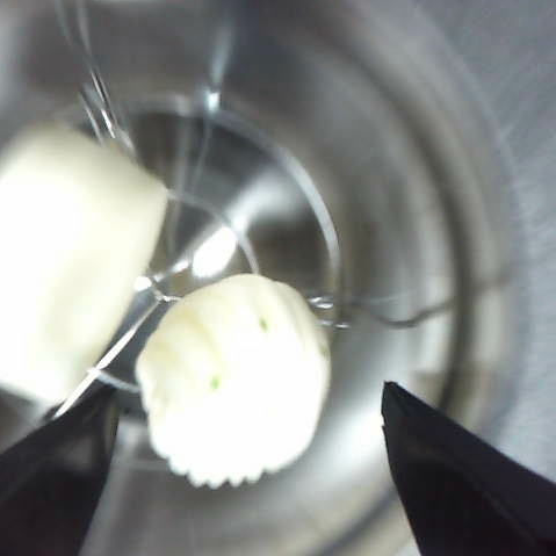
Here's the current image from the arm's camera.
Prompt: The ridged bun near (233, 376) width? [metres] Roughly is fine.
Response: Close to 0.05 metres.

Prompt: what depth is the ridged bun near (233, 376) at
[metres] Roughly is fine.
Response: 0.13 metres or so.

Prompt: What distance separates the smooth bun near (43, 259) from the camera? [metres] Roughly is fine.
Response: Its depth is about 0.11 metres.

